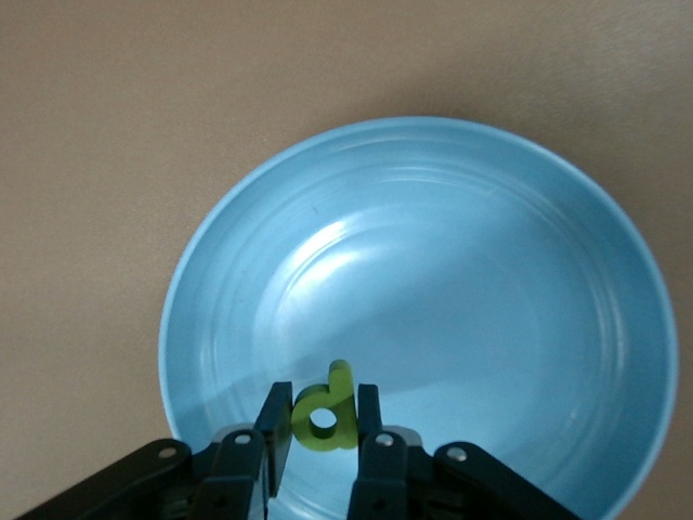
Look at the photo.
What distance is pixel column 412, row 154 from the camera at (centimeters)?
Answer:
That's 15.9 centimeters.
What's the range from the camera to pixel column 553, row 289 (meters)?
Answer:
Looks like 0.173 meters.
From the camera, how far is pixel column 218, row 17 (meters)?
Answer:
0.171 meters or so.
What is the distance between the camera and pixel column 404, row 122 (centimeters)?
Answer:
The depth is 14.6 centimeters.
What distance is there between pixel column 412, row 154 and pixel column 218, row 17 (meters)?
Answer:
approx 0.099 meters
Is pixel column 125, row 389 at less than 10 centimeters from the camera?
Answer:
Nope.
